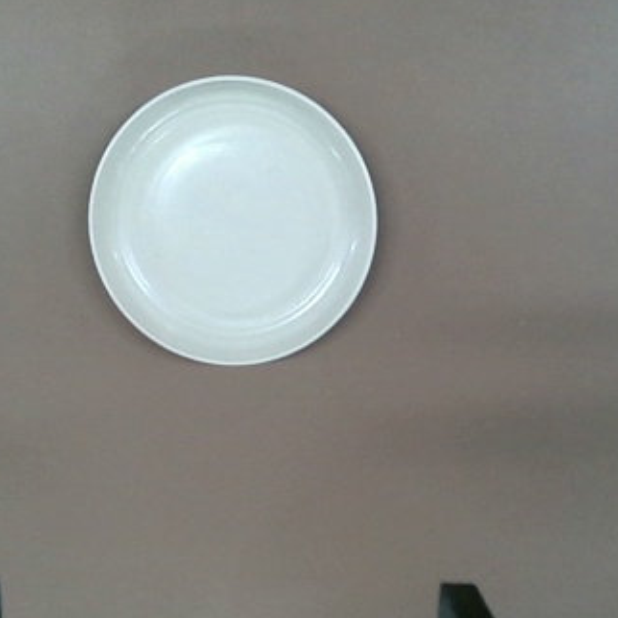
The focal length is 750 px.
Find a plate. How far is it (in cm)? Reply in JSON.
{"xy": [235, 206], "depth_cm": 52.8}
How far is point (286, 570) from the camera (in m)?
0.598
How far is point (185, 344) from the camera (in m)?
0.540
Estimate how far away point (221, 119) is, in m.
0.513
